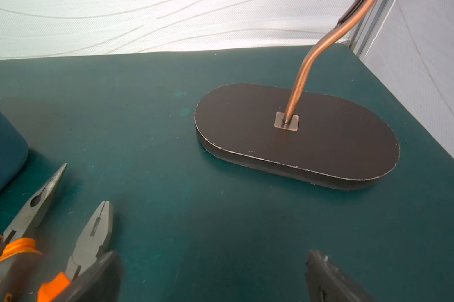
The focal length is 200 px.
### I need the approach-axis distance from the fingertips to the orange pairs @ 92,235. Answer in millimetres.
About 55 millimeters along the axis.

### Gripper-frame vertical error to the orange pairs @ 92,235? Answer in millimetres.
Move the gripper 42 millimeters down.

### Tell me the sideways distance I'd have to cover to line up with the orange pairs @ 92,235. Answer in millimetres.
Approximately 98 millimeters left.

